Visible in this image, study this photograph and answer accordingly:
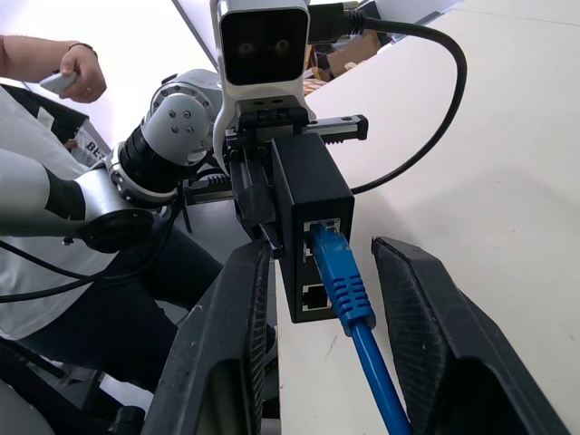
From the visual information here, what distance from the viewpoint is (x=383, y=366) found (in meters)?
0.077

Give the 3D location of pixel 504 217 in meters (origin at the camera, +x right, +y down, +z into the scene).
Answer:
(0.159, 0.000, 0.256)

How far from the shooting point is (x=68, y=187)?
0.972ft

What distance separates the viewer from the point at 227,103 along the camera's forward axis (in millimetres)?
189

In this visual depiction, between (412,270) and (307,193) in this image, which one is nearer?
(412,270)

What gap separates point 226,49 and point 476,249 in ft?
0.687

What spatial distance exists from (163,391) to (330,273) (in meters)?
0.056

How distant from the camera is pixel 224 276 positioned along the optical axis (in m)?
0.075

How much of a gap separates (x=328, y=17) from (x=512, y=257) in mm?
187

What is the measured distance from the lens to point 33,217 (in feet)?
0.910

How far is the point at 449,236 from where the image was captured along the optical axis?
0.270m

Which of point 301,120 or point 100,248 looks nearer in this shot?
point 301,120

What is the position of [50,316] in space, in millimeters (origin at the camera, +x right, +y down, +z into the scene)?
(-400, 170, 603)

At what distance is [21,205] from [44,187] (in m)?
0.021

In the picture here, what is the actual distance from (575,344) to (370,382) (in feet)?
0.542

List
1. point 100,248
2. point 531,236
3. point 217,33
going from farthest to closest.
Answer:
point 100,248, point 531,236, point 217,33

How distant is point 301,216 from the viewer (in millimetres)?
113

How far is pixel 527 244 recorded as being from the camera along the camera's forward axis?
0.760 feet

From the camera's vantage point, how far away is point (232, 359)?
5.8 centimetres

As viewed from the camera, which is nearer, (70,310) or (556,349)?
(556,349)

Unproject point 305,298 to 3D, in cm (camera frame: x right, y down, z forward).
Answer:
(0.8, 3.0, 13.1)

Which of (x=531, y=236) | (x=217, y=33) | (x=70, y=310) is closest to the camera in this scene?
(x=217, y=33)

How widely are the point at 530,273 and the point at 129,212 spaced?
0.305 meters
